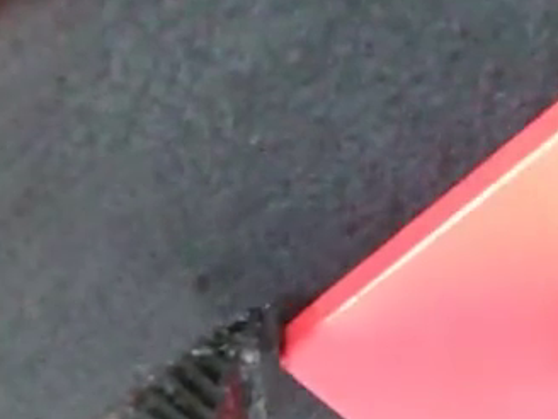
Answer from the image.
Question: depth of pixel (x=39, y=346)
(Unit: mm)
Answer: About 130 mm from the camera.

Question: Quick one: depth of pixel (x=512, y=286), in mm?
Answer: It's roughly 106 mm from the lens.

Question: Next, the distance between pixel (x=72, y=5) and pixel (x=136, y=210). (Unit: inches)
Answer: Just about 1.2 in.

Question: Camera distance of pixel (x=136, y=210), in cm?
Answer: 11.6 cm from the camera.

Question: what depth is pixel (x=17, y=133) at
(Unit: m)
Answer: Approximately 0.112 m.

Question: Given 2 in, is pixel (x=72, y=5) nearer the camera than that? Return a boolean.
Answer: false

